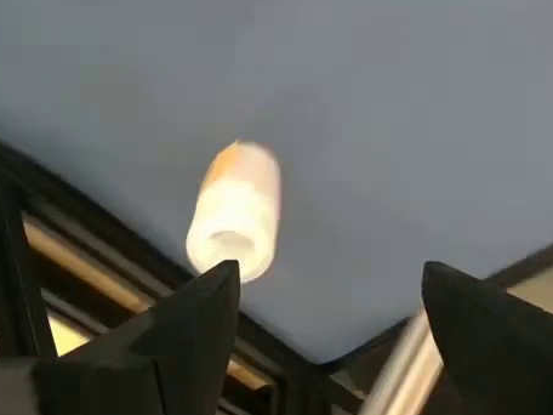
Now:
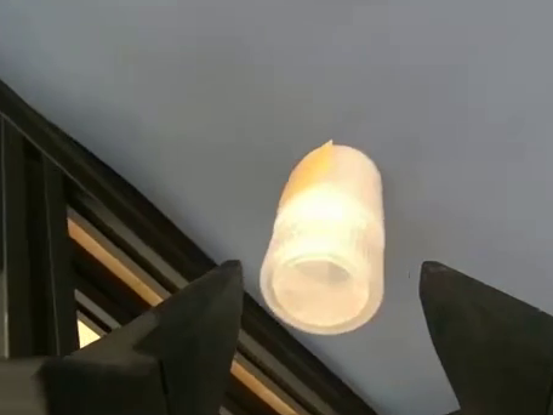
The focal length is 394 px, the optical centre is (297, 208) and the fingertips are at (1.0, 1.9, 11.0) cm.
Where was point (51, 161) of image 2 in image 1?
[1, 172]
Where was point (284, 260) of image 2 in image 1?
[203, 233]
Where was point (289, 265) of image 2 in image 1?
[207, 236]
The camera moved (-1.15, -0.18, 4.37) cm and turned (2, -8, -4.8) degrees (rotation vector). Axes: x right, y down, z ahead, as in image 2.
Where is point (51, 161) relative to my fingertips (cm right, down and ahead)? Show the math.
In image 1: (1, 172)
Lens distortion: small
Corrected for the turn = (1, 172) rotated by (-2, 8, 4.8) degrees = (83, 168)
Shift in x = 83 - 51 = 32 px
Pixels from centre = 83 - 297 = -214 px
Depth = (focal length * move right - pixels from centre * move ahead) / shift = (394 * (-1.15) - (-214) * 4.37) / 32 = (-453.1 - (-935.18)) / 32 = 482.08 / 32 = 15.1 cm
Right of the camera = (x - centre x) * depth / focal length = (51 - 297) * 15.1 / 394 = -9.4 cm
Down from the camera = (y - centre y) * depth / focal length = (161 - 208) * 15.1 / 394 = -1.8 cm
Offset = (right, down, depth) - fingertips = (-9.4, -1.8, 15.1) - (1.0, 1.9, 11.0) = (-10.4, -3.7, 4.1) cm
Would closing now pinch that exact spot? no
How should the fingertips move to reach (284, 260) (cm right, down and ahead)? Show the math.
In image 1: (203, 233)
Lens distortion: small
Corrected for the turn = (203, 233) rotated by (-2, 8, 4.8) degrees = (257, 241)
Shift in x = 257 - 284 = -27 px
Pixels from centre = 257 - 297 = -40 px
Depth = (focal length * move right - pixels from centre * move ahead) / shift = (394 * (-1.15) - (-40) * 4.37) / (-27) = (-453.1 - (-174.8)) / (-27) = -278.3 / (-27) = 10.3 cm
Right of the camera = (x - centre x) * depth / focal length = (284 - 297) * 10.3 / 394 = -0.3 cm
Down from the camera = (y - centre y) * depth / focal length = (260 - 208) * 10.3 / 394 = 1.4 cm
Offset = (right, down, depth) - fingertips = (-0.3, 1.4, 10.3) - (1.0, 1.9, 11.0) = (-1.3, -0.5, -0.7) cm
Would closing now pinch that exact spot? yes
